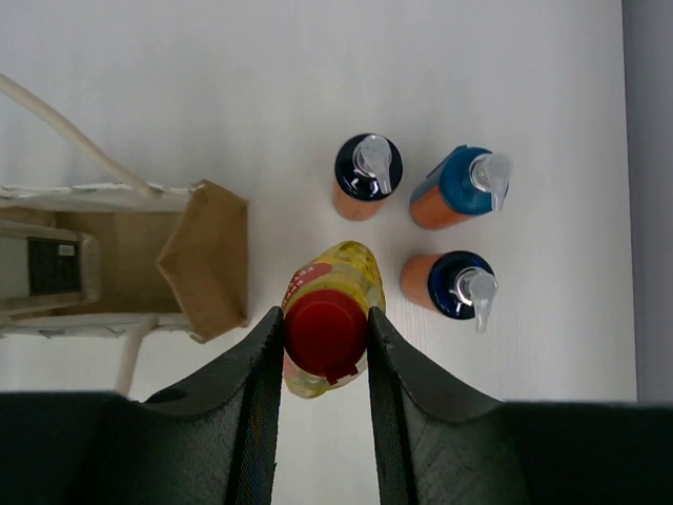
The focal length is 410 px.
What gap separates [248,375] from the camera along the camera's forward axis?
0.082 m

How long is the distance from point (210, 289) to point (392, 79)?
0.308 metres

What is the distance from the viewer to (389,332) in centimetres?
11.5

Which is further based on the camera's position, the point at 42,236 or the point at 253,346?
the point at 42,236

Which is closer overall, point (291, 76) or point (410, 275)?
point (410, 275)

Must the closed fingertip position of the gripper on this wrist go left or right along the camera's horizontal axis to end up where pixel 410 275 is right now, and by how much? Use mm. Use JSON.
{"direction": "right", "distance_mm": 77}

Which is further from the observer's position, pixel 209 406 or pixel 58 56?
pixel 58 56

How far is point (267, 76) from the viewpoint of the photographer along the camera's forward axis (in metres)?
0.464

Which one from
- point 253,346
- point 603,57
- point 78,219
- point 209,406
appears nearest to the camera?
point 209,406

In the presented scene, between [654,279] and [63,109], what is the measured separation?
68.9 centimetres

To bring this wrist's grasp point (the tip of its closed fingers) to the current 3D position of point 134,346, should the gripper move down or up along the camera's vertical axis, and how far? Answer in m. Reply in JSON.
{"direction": "down", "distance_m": 0.043}

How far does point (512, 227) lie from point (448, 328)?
13.5 centimetres

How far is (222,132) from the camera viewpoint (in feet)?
1.511

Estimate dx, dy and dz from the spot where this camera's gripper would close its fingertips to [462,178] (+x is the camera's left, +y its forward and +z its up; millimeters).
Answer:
(-101, 170, 80)

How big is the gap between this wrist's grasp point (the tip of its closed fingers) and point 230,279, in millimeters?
284

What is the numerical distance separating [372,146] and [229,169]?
227 millimetres

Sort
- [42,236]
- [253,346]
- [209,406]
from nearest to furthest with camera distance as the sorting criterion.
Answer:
1. [209,406]
2. [253,346]
3. [42,236]

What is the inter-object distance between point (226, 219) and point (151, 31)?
255 mm

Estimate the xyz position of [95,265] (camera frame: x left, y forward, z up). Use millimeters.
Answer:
(260, 441, -10)

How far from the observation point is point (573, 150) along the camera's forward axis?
18.41 inches

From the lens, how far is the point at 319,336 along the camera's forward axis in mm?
112

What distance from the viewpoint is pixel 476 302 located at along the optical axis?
11.21 inches

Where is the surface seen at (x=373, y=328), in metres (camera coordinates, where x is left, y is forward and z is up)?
(-0.011, 0.124, -0.022)

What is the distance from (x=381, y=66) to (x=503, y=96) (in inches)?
5.66

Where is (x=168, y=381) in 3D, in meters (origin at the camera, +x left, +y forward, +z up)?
(0.184, 0.450, -0.138)

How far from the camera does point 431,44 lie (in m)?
0.469

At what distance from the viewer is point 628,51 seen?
0.480 metres
